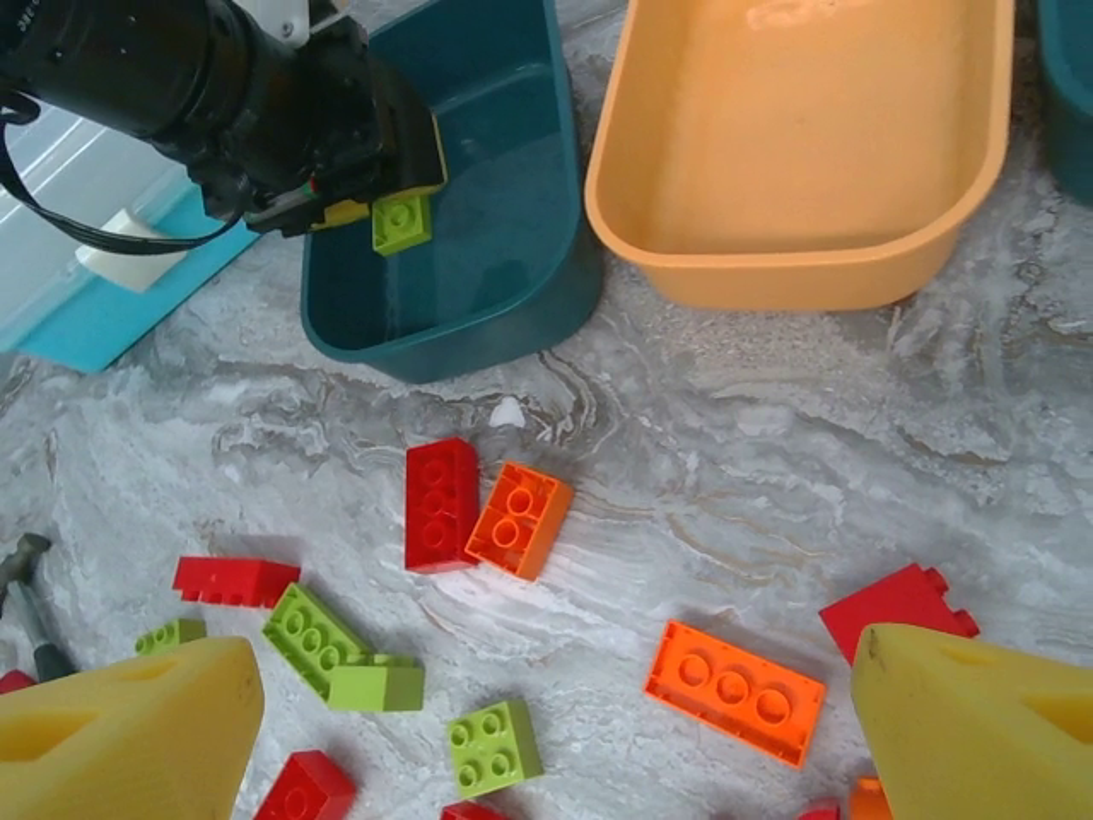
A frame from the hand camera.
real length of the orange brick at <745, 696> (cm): 6.3
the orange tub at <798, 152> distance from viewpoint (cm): 33.9
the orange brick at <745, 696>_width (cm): 3.1
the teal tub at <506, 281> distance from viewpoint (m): 0.390
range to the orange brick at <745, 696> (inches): 10.0
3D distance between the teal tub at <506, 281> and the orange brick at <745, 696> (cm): 25.0
